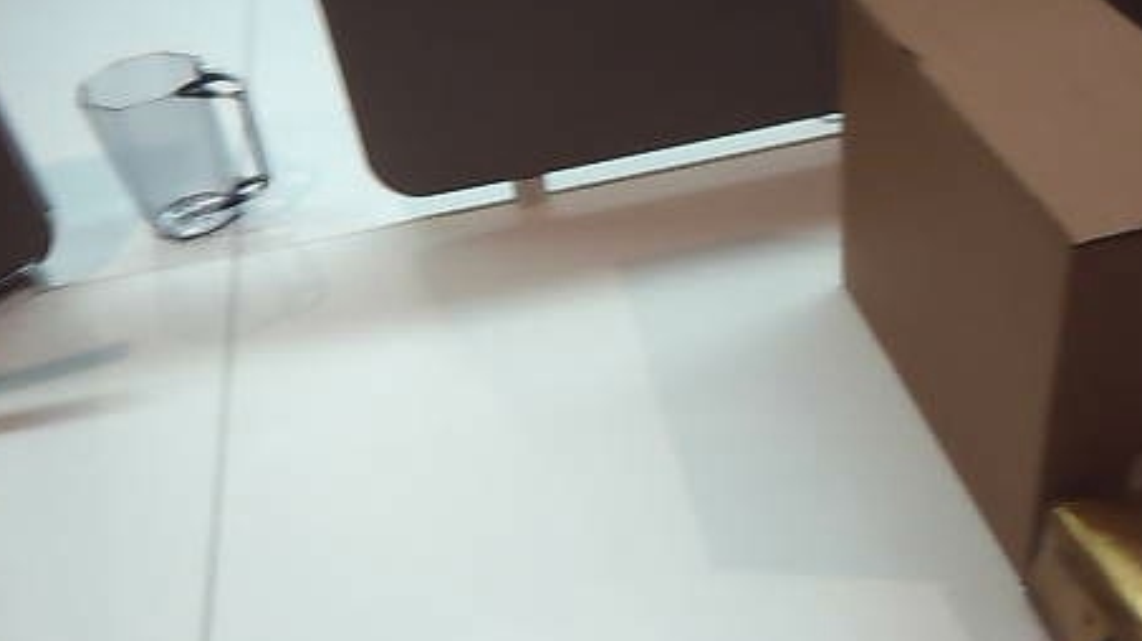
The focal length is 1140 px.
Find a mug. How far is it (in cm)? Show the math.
Pixel: (180, 145)
Edges: (115, 173), (248, 102)
Size in the image = √((248 - 115)² + (173 - 102)²) = 151 px
Actual size ≈ 10.2 cm
Distance from the camera = focal length · actual size / size in the image = 1140 · 10.2 / 151 = 77.0 cm
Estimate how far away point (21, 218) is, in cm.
71.7
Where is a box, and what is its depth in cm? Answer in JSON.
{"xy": [1062, 235], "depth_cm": 37.7}
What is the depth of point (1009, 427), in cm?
46.1
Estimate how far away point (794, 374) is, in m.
0.610
